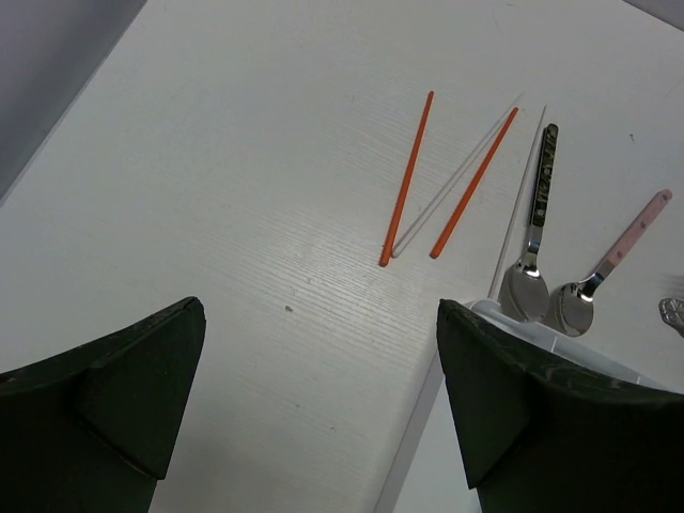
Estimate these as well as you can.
> Between the thin white stick at column 421, row 219 and the pink-handled spoon at column 573, row 305, which lies closer to the gripper fingers?
The thin white stick
